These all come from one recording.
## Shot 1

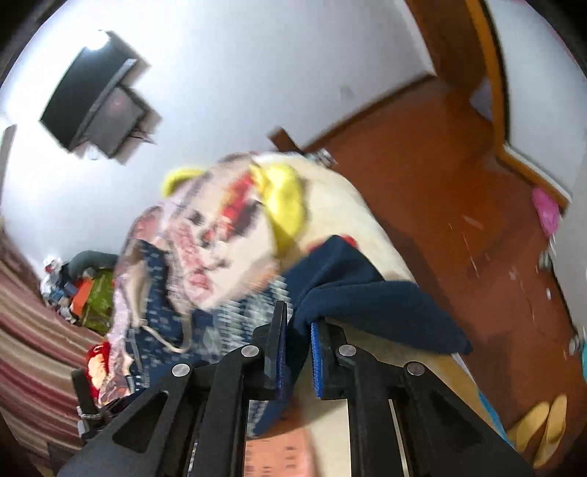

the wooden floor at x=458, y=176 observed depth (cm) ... 78.1
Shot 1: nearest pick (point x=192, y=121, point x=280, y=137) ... point x=280, y=137
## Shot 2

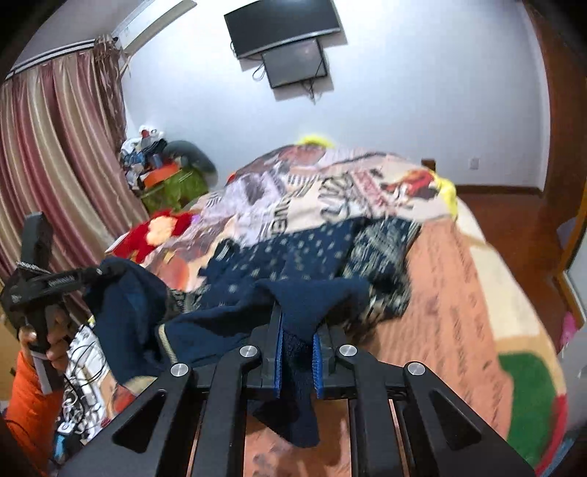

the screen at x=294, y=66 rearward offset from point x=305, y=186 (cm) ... 47.6
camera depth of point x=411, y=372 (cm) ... 6.1
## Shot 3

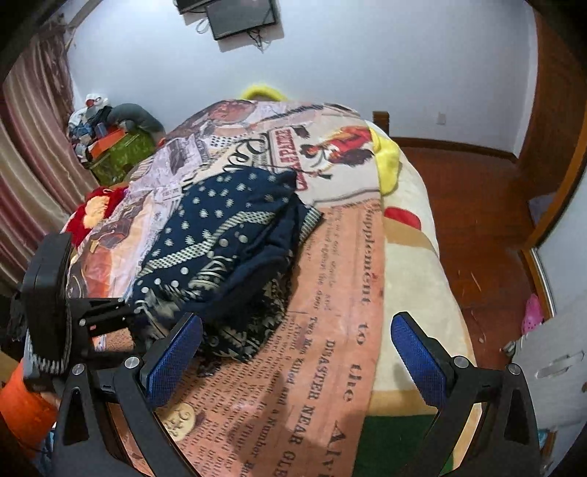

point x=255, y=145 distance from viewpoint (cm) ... 48.2
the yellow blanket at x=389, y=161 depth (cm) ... 42.2
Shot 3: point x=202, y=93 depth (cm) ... 121.3
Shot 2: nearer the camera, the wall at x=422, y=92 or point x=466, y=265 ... point x=466, y=265
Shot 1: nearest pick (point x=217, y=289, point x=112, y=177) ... point x=217, y=289
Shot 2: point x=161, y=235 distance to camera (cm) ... 70.2
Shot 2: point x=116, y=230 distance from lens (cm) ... 146.3
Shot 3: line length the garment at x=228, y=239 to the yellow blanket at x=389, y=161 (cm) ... 37.6
